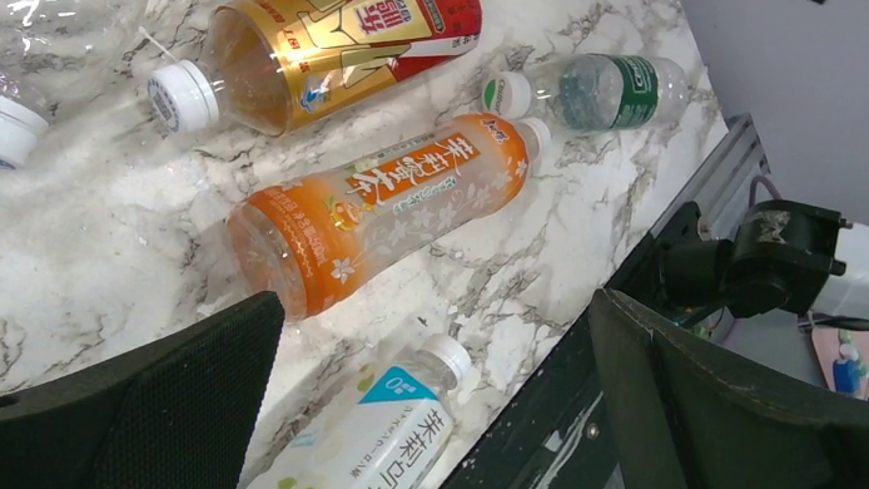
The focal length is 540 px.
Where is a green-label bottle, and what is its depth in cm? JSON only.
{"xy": [602, 90], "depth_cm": 41.2}
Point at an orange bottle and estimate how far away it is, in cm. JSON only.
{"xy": [390, 208], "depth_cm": 26.7}
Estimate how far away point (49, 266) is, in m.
0.228
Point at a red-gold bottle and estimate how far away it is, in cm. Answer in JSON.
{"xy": [339, 31], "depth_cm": 25.7}
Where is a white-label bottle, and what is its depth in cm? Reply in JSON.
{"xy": [352, 454], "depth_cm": 24.8}
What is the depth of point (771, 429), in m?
0.068
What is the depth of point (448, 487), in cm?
34.9
